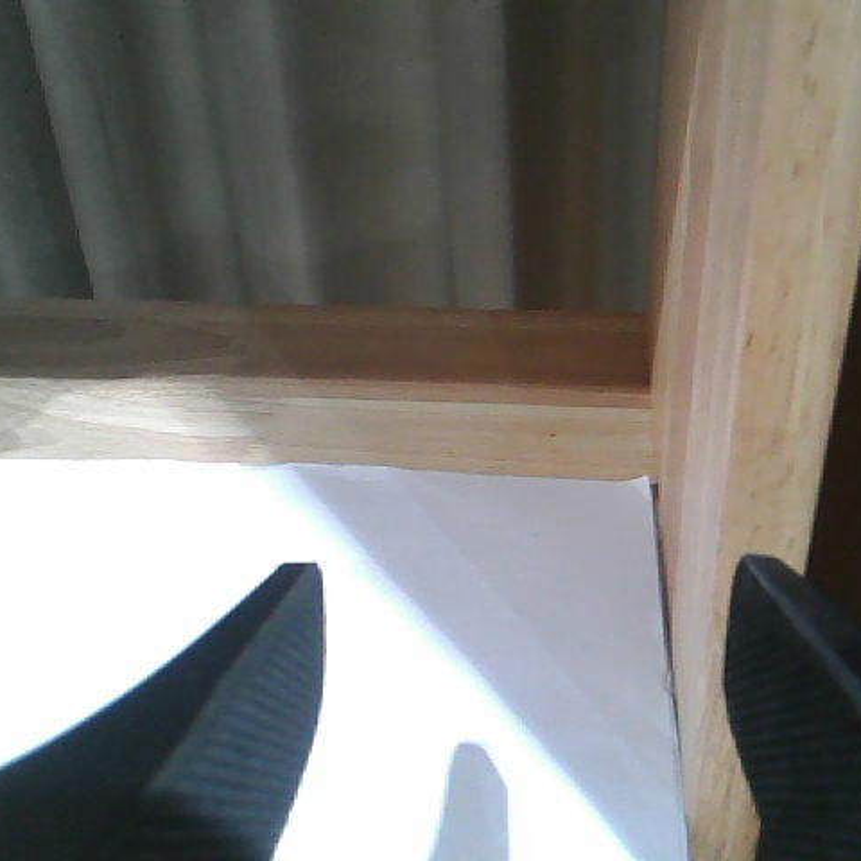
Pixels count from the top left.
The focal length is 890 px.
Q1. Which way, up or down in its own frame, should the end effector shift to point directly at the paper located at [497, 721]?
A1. down

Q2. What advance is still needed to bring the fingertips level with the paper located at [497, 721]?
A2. 8.3 cm

